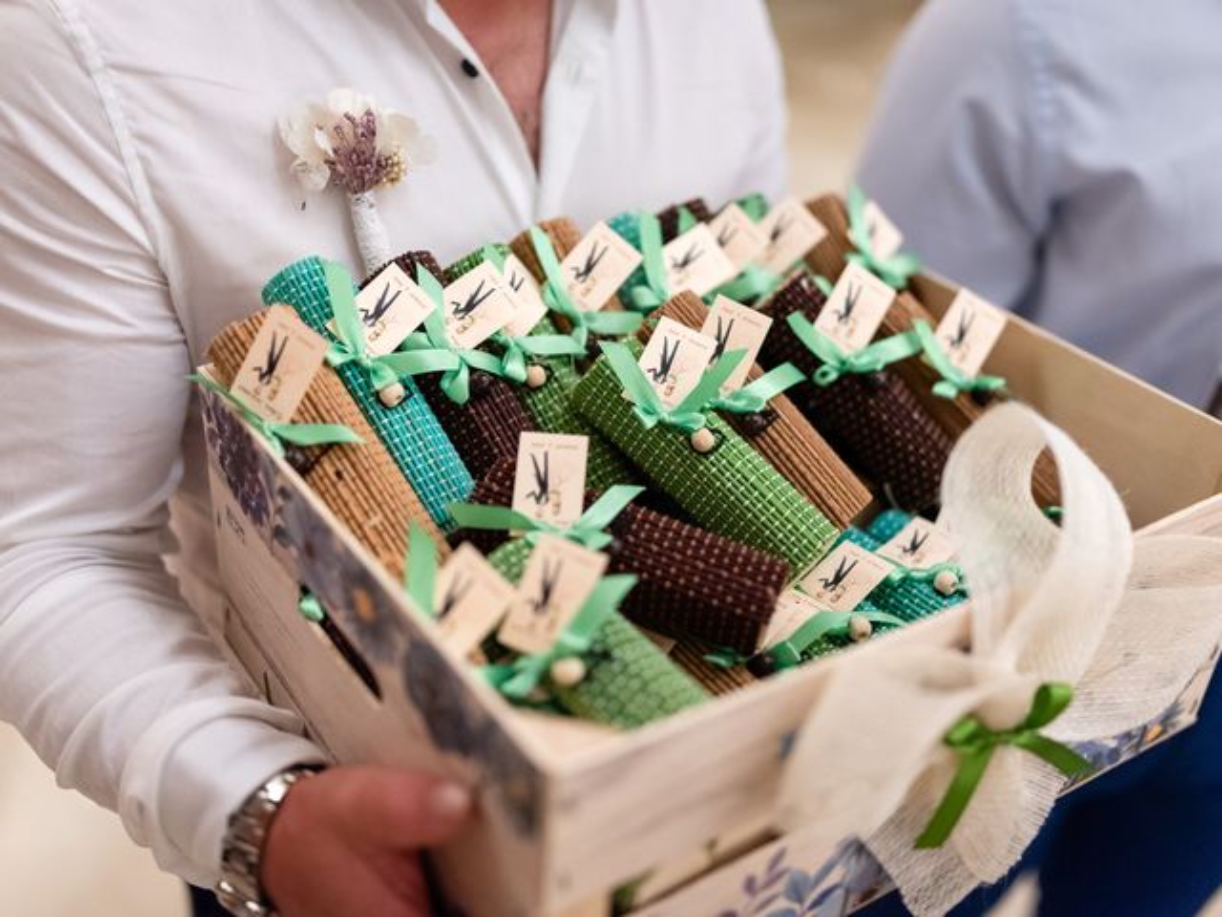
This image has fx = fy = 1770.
1. I'd like the distance from the camera to the teal burlap sachet @ (386, 423).
(A) 43.9 inches
(B) 18.5 inches
(C) 67.6 inches
(D) 28.5 inches
(D) 28.5 inches
2. Any idea how far point (1146, 470) is from the paper tag @ (550, 593)?
(A) 20.9 inches
(B) 9.3 inches
(C) 13.9 inches
(C) 13.9 inches
3. How far away does the ribbon bow @ (539, 528) sit from the point where this was shot?
(A) 127.5 inches
(B) 12.2 inches
(C) 58.3 inches
(D) 26.7 inches
(D) 26.7 inches
